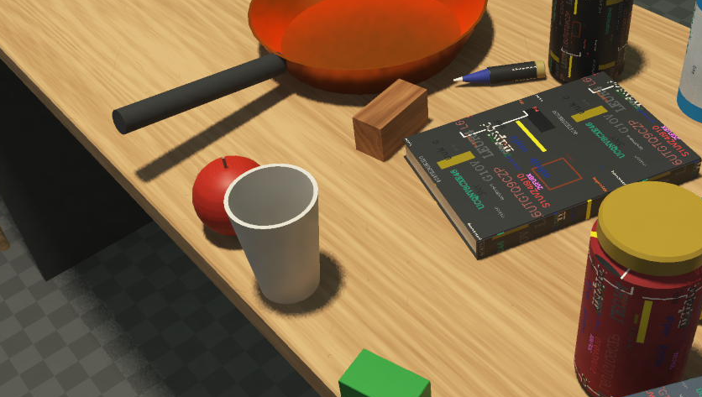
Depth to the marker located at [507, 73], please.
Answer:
79.8cm.
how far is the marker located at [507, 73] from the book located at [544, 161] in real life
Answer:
13.6cm.
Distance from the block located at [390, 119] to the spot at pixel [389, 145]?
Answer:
2.5cm.
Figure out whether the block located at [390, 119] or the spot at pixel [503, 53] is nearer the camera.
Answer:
The block located at [390, 119].
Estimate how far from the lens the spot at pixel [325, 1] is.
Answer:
94.2cm.
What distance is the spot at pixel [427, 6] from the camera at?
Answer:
91.4cm.
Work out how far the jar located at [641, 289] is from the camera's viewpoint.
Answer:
46.3cm.
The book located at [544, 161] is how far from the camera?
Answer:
69.4cm.
